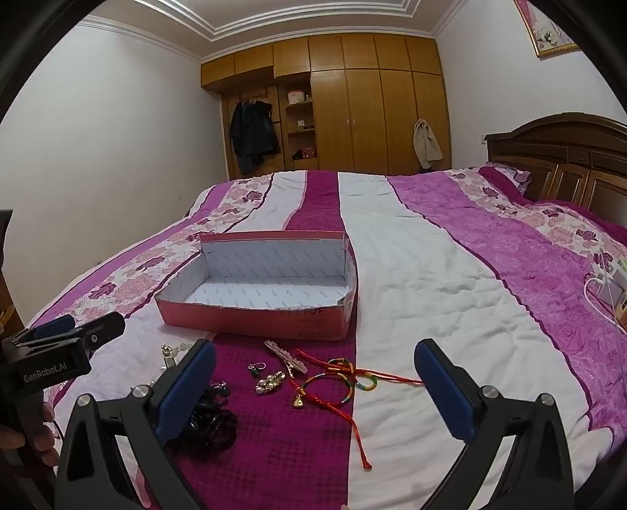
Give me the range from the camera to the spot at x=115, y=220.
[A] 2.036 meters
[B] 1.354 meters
B

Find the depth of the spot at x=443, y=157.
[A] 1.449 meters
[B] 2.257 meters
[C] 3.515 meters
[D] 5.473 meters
B

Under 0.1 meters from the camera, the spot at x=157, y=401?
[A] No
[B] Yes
B

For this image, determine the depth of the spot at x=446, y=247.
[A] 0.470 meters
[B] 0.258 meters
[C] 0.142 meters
A

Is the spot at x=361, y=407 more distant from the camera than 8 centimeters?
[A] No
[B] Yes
B

